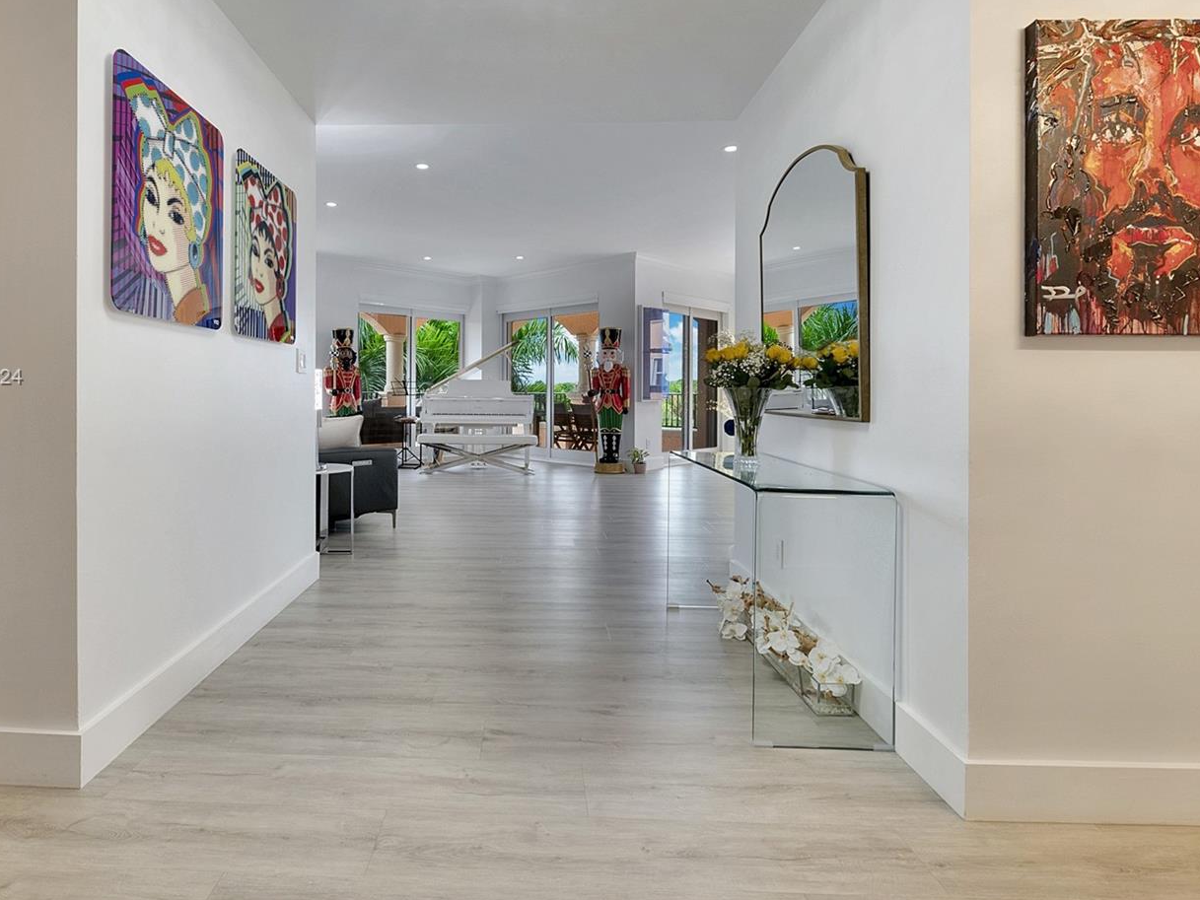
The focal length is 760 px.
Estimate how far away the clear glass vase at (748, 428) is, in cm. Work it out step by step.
Endpoints: (746, 386), (733, 467)
Physical span ≈ 31.2 cm
Span in pixels = √((746 - 733)² + (467 - 386)²) = 82 px
Depth = focal length × physical span / span in pixels = 760 × 31.2 / 82 = 289.2 cm
